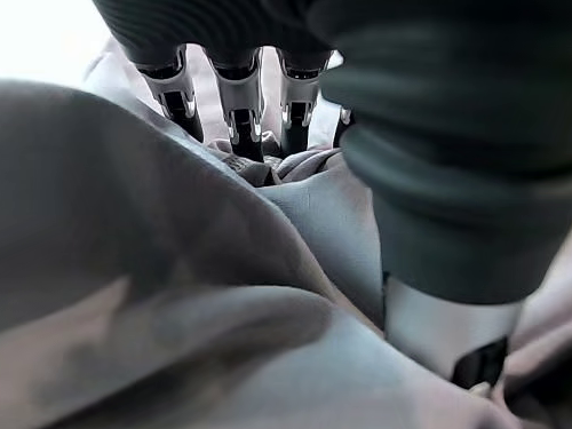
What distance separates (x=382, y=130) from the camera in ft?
0.218

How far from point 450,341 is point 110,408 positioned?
2.99 inches

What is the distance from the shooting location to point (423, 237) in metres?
0.070

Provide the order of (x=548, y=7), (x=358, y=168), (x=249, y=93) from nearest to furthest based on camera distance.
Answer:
(x=548, y=7), (x=358, y=168), (x=249, y=93)

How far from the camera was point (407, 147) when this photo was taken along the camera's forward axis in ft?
0.211

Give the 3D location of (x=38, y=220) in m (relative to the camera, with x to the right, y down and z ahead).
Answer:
(-0.055, 0.001, 0.080)

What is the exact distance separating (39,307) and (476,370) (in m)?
0.101

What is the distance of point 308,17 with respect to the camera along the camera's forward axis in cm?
6.4

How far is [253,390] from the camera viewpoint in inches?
3.08

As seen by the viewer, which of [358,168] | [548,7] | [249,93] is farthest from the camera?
[249,93]

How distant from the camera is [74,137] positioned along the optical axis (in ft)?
0.266

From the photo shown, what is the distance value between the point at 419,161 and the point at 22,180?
0.268 feet

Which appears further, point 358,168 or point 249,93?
point 249,93

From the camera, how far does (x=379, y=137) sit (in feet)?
0.222

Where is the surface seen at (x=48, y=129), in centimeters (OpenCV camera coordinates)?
(-5.1, -1.8, 7.8)

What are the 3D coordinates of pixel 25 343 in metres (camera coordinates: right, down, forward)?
(-0.056, 0.028, 0.077)

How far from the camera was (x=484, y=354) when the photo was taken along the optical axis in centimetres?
8.2

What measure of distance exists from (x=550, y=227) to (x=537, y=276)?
0.045 ft

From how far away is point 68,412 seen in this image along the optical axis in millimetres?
73

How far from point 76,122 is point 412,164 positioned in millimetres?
72

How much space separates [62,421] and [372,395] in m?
0.064

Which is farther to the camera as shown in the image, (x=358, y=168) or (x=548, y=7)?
(x=358, y=168)
